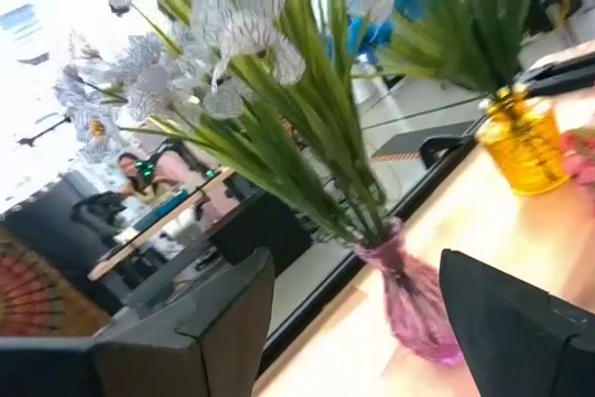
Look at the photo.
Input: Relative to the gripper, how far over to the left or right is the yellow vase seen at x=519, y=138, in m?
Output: 0.172 m to the right
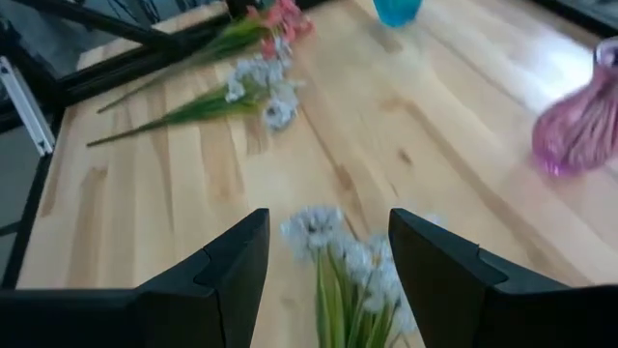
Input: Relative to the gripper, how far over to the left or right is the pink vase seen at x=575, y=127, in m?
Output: 0.196 m to the right
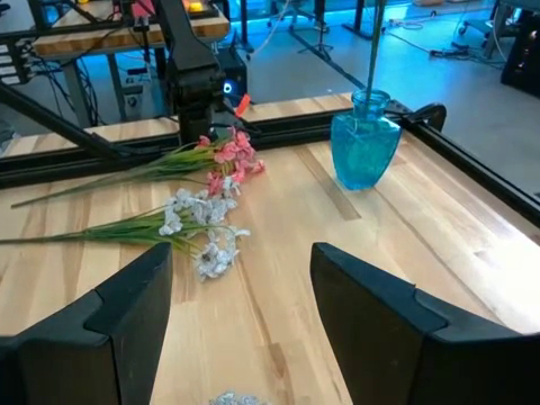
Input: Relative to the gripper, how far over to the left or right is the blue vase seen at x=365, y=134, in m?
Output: 0.175 m to the right
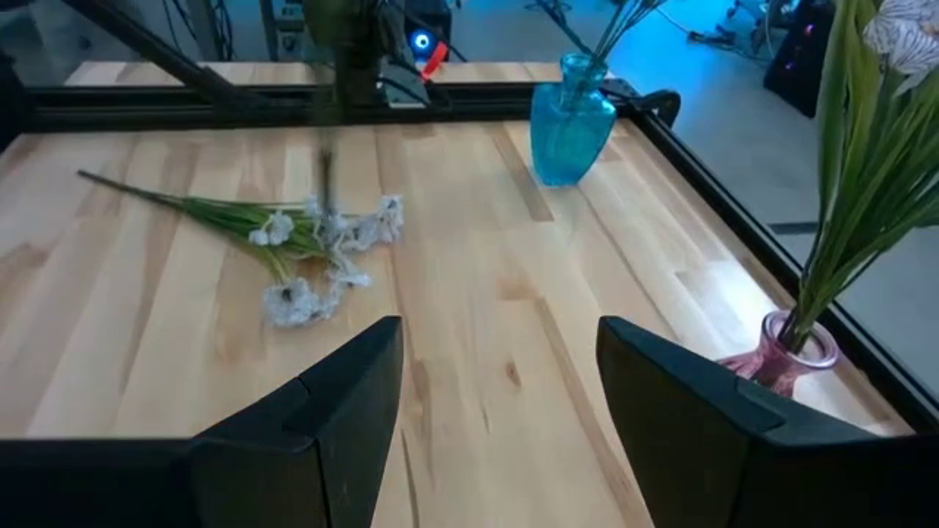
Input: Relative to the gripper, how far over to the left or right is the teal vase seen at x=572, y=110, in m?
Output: 0.092 m to the right
